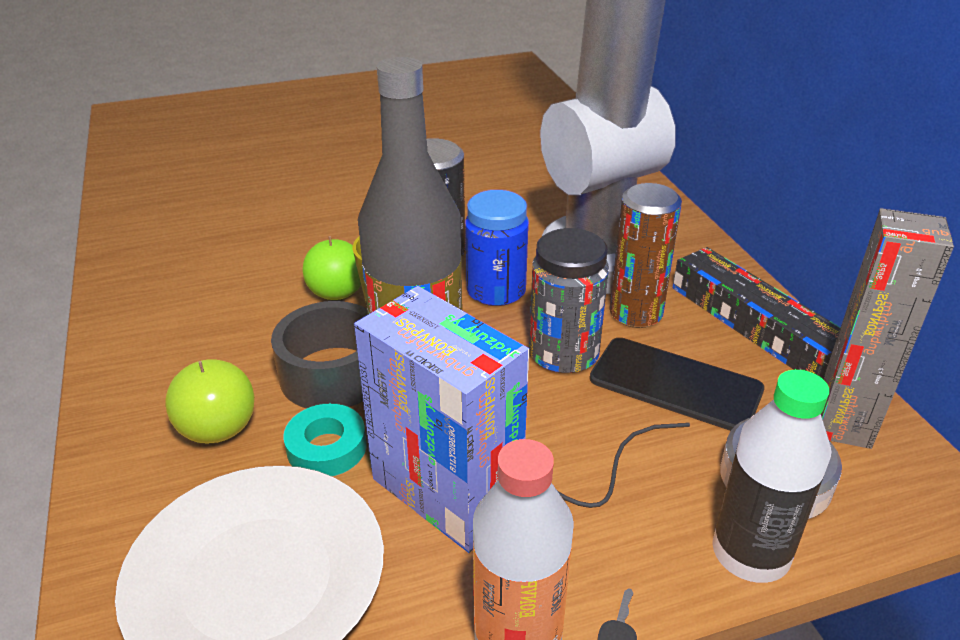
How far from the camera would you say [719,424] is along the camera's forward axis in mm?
701

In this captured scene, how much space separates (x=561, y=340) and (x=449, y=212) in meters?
0.186

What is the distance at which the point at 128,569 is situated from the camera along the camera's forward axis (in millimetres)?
572

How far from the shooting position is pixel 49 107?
2861mm

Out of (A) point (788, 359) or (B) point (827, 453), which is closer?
(B) point (827, 453)

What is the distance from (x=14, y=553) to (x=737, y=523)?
4.251ft

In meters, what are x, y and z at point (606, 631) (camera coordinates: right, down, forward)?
(0.084, 0.206, 0.551)

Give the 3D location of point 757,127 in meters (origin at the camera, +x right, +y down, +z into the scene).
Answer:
(0.393, -0.272, 1.179)

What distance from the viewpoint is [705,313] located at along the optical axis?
83.0 cm

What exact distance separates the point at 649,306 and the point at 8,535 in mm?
1222

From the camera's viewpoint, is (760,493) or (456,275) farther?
(456,275)

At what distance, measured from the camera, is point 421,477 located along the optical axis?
0.600 metres

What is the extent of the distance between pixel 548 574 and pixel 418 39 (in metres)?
3.201

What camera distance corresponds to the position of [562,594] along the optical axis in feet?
1.628

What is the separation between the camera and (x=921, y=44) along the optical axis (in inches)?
34.63

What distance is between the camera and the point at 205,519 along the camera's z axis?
0.616 metres

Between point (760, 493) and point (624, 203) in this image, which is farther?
point (624, 203)
